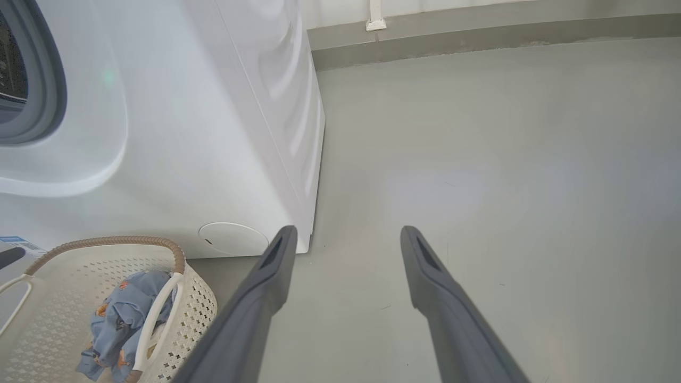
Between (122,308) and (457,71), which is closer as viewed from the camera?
(122,308)

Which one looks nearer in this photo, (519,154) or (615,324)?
(615,324)

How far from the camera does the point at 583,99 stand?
0.61 meters

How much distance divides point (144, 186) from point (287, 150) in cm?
17.7

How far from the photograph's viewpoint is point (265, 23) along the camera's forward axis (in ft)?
1.03

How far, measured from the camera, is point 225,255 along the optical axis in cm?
45.5

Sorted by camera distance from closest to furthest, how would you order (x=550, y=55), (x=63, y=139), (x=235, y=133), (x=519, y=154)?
(x=235, y=133), (x=63, y=139), (x=519, y=154), (x=550, y=55)

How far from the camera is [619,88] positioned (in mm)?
617

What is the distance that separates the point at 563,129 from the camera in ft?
1.83

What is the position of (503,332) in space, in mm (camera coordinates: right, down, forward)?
(217, 185, 338)

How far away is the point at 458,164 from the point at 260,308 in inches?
21.62

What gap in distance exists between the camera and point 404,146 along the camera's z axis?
60.4 centimetres

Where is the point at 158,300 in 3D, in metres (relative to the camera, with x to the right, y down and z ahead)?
(-0.195, 0.119, 0.283)

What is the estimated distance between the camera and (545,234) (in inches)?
16.29

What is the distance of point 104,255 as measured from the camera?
0.40 meters

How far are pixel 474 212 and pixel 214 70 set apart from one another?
0.44m

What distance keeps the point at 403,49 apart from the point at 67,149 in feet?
2.98

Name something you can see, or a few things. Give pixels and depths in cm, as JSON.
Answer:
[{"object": "washing machine", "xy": [212, 132], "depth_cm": 24.7}, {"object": "basket", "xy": [106, 242], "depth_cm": 38.9}, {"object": "clothes", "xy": [116, 314], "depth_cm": 32.1}]
